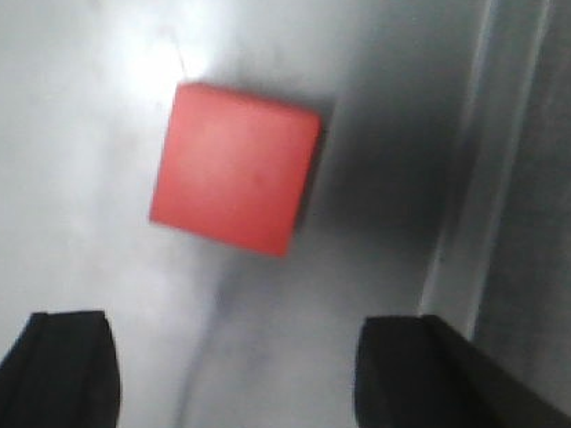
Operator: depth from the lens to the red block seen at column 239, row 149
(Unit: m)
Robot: approx. 0.160 m
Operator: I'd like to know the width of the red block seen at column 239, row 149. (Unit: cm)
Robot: approx. 3.4 cm
